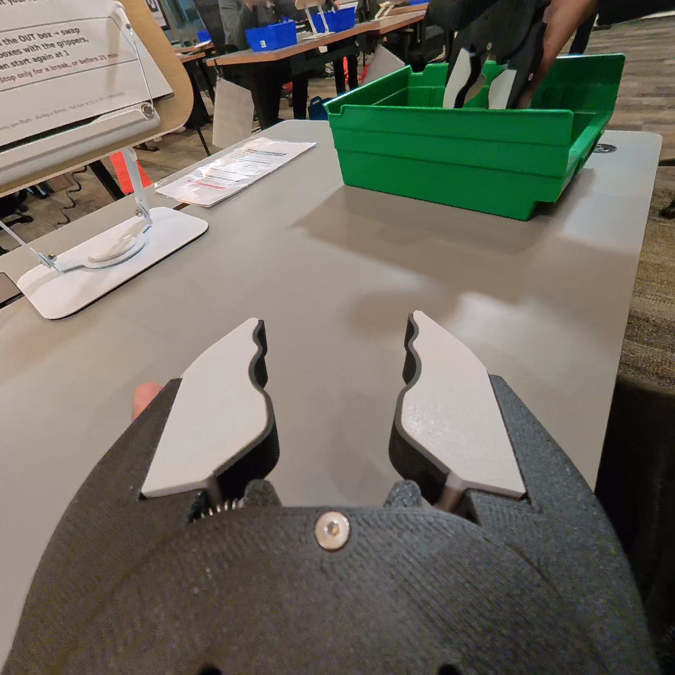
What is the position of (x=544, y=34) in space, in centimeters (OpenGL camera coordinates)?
(20.9, 30.6, -28.6)

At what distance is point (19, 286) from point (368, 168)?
0.492 meters

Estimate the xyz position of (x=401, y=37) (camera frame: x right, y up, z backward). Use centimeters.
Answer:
(58.1, 271.4, -256.5)

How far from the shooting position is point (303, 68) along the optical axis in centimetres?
197.7

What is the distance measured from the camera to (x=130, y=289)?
33.9 centimetres

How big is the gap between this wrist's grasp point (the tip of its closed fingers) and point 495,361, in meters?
0.139

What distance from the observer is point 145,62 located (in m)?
0.292

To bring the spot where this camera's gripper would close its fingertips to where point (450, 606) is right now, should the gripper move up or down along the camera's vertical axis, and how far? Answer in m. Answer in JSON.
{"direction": "down", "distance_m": 0.049}

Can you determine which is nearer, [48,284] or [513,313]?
[513,313]

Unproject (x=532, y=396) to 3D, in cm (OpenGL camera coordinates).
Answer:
(13.1, -3.9, -19.0)

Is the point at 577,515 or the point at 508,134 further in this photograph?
the point at 508,134

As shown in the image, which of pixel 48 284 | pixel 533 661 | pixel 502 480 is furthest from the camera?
pixel 48 284

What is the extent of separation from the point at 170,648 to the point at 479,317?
25.3cm

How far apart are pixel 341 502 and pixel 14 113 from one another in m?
0.401

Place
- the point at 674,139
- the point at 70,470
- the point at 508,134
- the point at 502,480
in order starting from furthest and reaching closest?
1. the point at 674,139
2. the point at 508,134
3. the point at 70,470
4. the point at 502,480

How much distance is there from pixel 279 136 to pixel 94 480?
2.582 ft

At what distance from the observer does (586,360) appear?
0.659 feet

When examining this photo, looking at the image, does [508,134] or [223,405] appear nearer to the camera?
[223,405]

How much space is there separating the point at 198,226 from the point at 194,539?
0.449 m

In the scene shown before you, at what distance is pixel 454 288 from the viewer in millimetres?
265

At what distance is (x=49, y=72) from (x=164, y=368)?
0.908 ft

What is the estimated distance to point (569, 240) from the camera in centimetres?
28.5

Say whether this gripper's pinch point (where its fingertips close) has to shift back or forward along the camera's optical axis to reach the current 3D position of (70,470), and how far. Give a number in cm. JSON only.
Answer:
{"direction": "forward", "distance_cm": 5.7}

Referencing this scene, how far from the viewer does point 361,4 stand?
11.227 feet

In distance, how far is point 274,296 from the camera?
294mm

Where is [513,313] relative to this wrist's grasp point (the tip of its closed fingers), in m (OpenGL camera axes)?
(0.148, 0.010, -0.092)

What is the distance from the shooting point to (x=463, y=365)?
93 mm
